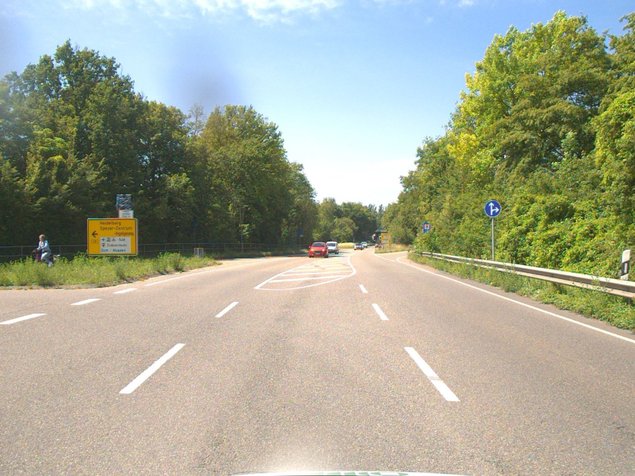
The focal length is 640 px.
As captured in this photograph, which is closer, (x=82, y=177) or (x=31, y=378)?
(x=31, y=378)

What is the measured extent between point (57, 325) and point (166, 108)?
54.7 m

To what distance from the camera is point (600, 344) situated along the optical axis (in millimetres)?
9292

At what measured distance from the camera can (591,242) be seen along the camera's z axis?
20.6 m

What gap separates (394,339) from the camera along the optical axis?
955 cm

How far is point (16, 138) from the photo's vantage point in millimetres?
42148

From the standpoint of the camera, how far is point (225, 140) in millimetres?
66862

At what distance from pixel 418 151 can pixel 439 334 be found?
5425 cm

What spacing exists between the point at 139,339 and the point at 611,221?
15882 mm

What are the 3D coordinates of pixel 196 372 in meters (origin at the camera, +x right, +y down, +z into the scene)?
(-1.35, 1.42, 7.15)

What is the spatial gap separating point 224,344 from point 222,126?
62.5 metres

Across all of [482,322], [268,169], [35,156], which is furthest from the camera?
[268,169]

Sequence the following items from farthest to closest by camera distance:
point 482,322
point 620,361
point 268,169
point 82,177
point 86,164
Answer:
point 268,169 → point 86,164 → point 82,177 → point 482,322 → point 620,361

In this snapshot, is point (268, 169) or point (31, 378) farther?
point (268, 169)

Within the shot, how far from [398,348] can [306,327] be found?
2.39 meters

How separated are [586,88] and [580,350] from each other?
24.2 m

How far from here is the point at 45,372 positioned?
22.9ft

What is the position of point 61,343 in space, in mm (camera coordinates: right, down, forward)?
(-3545, 1400, 8926)

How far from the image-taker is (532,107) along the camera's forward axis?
3002 cm

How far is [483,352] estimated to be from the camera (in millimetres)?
8684

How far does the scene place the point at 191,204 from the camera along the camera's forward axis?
55.3 metres

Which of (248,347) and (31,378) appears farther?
(248,347)

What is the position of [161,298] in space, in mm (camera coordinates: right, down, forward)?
(-3801, 1400, 15650)
